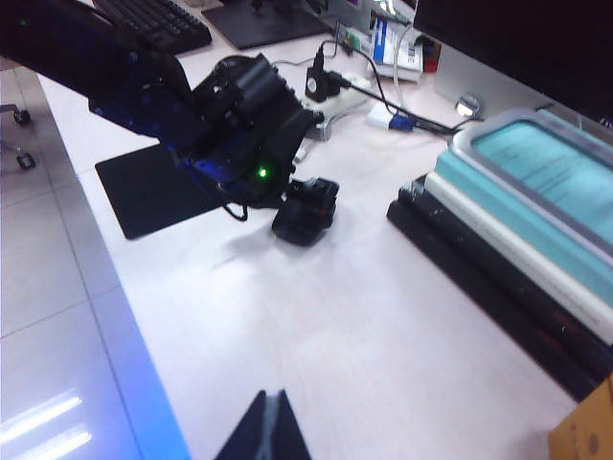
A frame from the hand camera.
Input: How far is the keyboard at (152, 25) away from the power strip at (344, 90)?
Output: 45.7 centimetres.
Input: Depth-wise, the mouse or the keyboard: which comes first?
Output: The mouse.
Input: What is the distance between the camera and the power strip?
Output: 72.4 centimetres.
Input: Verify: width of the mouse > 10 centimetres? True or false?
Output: False.
